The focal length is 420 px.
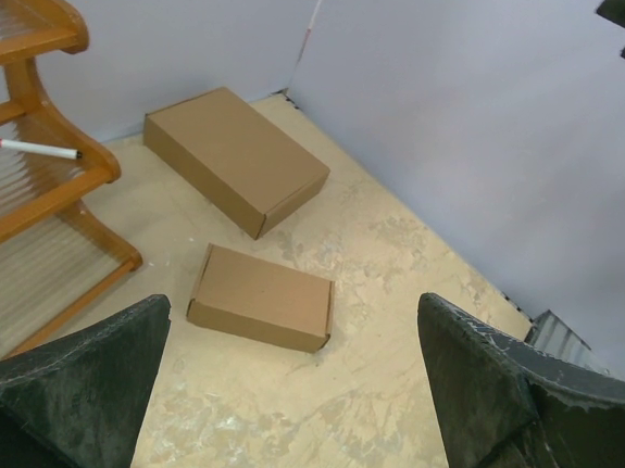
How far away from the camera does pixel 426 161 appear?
2.765ft

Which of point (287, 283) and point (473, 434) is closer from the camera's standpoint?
point (473, 434)

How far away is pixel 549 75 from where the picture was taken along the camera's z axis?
25.49 inches

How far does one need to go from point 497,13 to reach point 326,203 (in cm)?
41.5

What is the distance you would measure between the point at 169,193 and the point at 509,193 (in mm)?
592

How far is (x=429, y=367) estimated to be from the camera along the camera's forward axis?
134 mm

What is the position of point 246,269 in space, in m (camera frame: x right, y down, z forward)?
(-0.089, 0.048, 0.569)

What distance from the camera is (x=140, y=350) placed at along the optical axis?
0.400ft

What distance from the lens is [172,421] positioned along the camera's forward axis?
0.471 m

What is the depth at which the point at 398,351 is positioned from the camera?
2.089 feet

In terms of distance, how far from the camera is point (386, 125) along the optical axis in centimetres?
87.0

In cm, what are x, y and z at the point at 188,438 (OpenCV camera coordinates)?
(-13.7, 22.6, 46.7)

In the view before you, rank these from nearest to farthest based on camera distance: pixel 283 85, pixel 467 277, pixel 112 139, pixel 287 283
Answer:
1. pixel 287 283
2. pixel 112 139
3. pixel 467 277
4. pixel 283 85

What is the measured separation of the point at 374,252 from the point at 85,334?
66.7 cm

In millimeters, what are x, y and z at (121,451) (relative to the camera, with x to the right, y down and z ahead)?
(-50, 57, 110)

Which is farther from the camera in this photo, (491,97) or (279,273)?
(491,97)

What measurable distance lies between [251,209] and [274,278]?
121mm

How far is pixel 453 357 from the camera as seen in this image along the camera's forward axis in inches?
4.38

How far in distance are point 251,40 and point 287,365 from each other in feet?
1.952

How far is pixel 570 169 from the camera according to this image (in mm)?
682

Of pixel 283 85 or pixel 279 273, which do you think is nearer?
pixel 279 273

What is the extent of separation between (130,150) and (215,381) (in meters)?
0.406

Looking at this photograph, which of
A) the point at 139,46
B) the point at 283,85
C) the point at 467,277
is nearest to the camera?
the point at 139,46
